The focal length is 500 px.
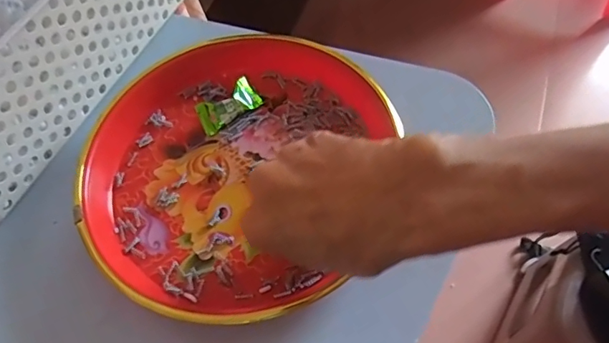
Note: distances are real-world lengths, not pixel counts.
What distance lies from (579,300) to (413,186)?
61.4cm

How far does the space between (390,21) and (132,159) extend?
1.61 m

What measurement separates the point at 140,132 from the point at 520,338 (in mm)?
701

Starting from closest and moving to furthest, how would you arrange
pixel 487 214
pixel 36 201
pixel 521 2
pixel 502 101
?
pixel 487 214 → pixel 36 201 → pixel 521 2 → pixel 502 101

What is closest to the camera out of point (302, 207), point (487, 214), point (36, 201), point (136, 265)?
point (487, 214)

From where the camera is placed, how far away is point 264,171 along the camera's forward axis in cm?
26.0

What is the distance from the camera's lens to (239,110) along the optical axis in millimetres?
385

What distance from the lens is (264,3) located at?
1845mm

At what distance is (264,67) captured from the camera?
0.41 metres

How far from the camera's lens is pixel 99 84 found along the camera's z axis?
15.75 inches

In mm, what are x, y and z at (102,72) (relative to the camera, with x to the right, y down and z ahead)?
(-160, -79, 400)

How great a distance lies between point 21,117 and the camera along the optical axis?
341mm

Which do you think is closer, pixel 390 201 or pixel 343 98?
pixel 390 201

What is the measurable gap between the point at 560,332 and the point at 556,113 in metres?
1.02

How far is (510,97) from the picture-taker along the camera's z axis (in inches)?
67.07

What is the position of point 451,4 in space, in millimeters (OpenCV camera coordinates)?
(500, -566, 1713)

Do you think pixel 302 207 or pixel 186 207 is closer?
pixel 302 207

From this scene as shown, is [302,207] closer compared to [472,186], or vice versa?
[472,186]

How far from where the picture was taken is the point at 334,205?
0.23m

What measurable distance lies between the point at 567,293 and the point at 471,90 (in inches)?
18.56

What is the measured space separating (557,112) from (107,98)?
1.49 metres

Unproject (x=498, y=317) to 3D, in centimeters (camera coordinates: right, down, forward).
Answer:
(36.6, 27.5, 95.2)

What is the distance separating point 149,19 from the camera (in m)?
0.43
